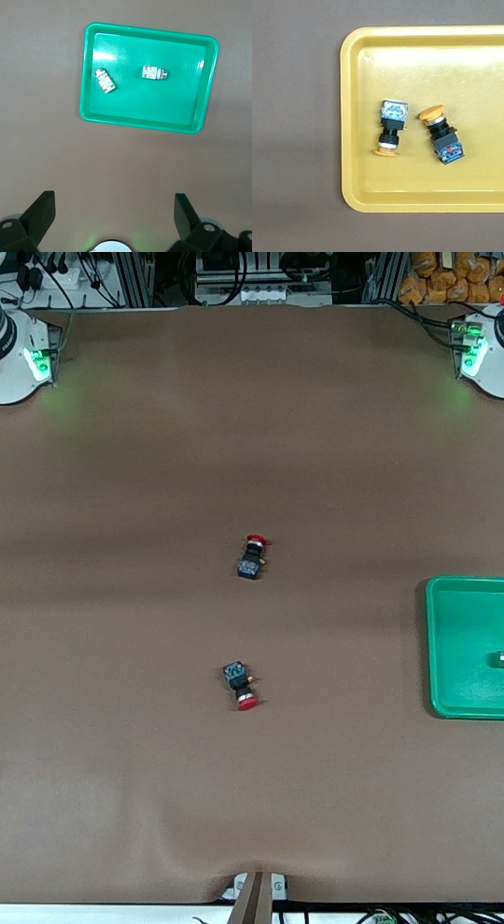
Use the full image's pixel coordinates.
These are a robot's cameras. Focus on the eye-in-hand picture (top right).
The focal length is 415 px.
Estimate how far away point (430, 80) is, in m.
0.602
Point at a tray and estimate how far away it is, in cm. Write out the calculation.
Location: (453, 203)
Endpoints: (462, 26), (464, 212)
Size in the image = √((464 − 462)² + (212 − 26)²) = 186 px
Real size ≈ 26.6 cm
Depth = focal length × real size ÷ size in the image = 415 × 26.6 ÷ 186 = 59.3 cm
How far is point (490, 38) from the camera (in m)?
0.574
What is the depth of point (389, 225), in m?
0.649
